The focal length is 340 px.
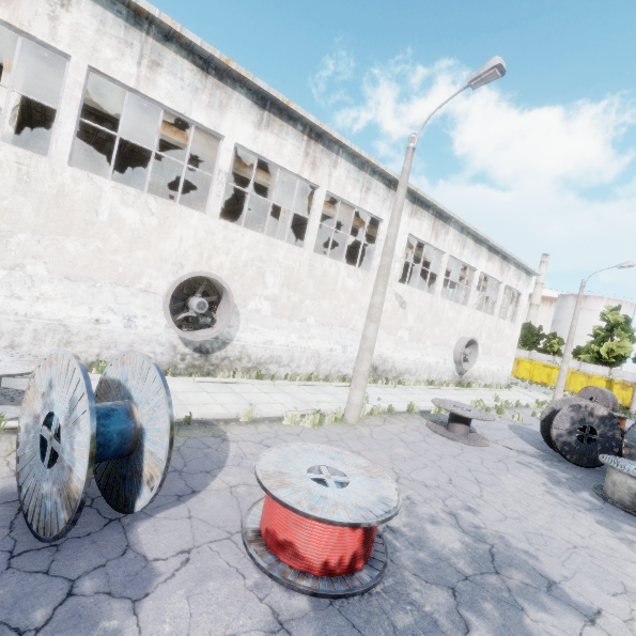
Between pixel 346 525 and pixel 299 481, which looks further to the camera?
pixel 299 481

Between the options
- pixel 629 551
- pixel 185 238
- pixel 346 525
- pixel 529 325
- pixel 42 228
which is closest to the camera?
pixel 346 525

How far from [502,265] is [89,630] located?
27.4 meters

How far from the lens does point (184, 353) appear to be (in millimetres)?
11502

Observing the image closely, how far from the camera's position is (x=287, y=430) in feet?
28.6

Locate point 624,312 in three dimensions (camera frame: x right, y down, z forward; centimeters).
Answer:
(5892, -108, 6419)

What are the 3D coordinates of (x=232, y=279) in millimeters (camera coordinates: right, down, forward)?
(-3001, -1370, 12125)

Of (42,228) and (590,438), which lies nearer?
(42,228)

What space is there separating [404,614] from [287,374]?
10.3m

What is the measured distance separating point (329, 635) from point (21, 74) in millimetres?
15020

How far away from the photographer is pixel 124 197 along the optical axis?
9.78 m

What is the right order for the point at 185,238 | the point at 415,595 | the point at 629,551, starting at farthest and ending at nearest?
the point at 185,238 > the point at 629,551 > the point at 415,595

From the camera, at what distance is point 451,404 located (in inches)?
473

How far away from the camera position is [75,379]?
148 inches

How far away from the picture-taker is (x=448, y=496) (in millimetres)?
6957

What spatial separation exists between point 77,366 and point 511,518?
771cm

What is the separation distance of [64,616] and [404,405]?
12.6 metres

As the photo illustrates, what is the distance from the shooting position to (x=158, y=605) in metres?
3.42

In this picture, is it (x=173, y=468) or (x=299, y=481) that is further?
(x=173, y=468)

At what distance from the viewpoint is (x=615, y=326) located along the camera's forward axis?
41.6 m

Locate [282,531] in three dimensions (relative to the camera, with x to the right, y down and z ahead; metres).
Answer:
(-0.43, 2.64, 4.28)

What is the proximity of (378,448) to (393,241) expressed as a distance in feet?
19.4

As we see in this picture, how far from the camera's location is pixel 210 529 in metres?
4.61
